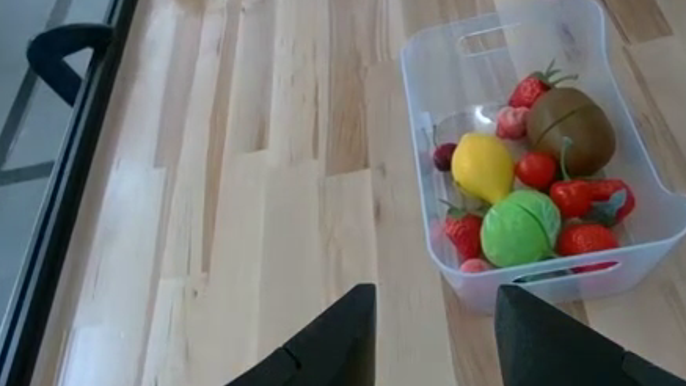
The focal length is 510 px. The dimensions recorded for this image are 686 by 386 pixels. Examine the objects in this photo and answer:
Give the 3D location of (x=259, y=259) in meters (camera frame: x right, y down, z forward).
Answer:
(-0.062, 0.051, 0.394)

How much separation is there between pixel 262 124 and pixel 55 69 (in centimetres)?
27.4

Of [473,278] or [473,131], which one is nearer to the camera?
[473,278]

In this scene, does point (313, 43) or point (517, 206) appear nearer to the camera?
point (517, 206)

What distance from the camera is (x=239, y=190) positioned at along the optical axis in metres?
0.438

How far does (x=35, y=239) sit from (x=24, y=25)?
2464 mm

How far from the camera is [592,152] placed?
31.3cm

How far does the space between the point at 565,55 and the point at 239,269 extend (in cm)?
30.2

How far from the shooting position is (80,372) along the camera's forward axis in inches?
15.27

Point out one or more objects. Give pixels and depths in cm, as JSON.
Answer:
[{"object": "green ball", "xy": [521, 229], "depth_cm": 29.1}]

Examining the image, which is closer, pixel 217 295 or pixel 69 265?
pixel 217 295

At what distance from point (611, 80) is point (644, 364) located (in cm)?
37.7

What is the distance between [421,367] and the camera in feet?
1.021

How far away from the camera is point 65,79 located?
0.600 meters

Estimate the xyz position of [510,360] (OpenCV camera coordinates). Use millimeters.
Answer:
(31, 31, 90)

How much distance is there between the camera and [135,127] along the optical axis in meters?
0.521

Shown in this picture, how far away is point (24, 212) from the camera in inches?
70.40

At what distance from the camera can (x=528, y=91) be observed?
36.9 cm
